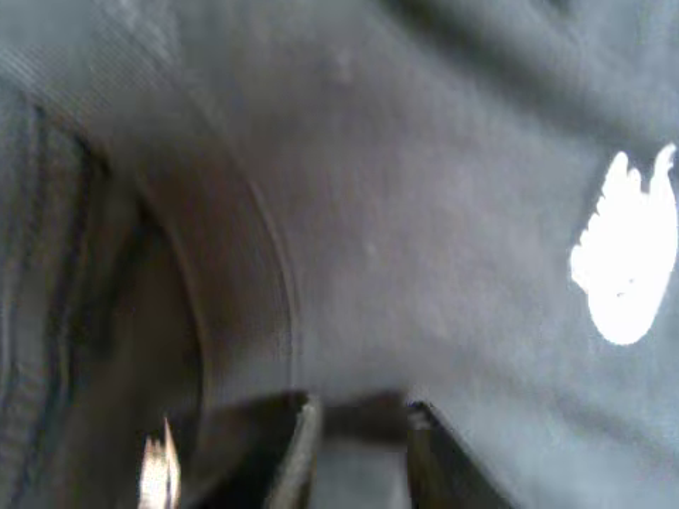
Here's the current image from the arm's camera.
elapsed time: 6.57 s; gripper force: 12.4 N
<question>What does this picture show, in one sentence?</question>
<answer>It shows a blurry close-up of dark grey cloth with a curved seam and a white printed mark, with gripper tips at the bottom.</answer>
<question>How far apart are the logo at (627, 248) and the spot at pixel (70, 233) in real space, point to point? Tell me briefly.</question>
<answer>Just about 12.6 cm.</answer>
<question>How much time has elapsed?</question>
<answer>6.57 s</answer>
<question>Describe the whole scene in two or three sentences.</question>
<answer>A blurry close-up shows dark grey fabric that looks like a garment, with a curved, seamed band on the left and soft folds across it. A bright white printed shape with jagged, feather-like edges sits on the right. Dark gripper tips reach in from the bottom edge, and a small pale, pointed shape is visible at the lower left.</answer>
